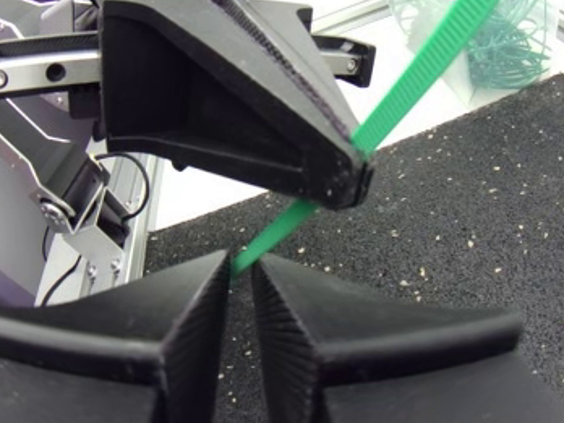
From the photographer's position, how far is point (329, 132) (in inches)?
2.55

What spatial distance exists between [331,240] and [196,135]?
0.873 feet

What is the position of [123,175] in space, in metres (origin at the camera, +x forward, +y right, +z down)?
(0.528, -0.242, -0.051)

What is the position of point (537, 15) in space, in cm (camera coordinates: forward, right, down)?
(30.2, 30.1, -20.6)

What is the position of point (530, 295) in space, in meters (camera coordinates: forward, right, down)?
(0.243, 0.201, 0.074)

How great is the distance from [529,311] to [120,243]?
16.95 inches

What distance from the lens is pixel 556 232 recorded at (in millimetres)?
261

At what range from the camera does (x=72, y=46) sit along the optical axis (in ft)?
0.323

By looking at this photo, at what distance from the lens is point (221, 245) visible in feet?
1.317

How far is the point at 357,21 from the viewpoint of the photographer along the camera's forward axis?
0.627m

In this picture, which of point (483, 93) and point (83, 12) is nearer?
point (83, 12)

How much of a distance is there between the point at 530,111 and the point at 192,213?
1.436 feet

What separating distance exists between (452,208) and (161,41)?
0.306 metres

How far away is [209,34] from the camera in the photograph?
0.078 meters

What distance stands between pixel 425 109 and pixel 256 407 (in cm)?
38.7

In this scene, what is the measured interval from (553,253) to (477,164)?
0.126 metres

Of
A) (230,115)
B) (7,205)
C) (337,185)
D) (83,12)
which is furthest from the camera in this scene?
(7,205)

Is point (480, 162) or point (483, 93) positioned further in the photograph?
point (483, 93)

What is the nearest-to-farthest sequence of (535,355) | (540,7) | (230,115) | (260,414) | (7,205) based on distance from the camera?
(230,115)
(535,355)
(260,414)
(540,7)
(7,205)

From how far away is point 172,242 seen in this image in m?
0.433

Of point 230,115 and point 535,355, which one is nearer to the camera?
point 230,115

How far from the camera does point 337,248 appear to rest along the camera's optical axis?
34.7cm

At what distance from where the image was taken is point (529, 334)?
0.743ft
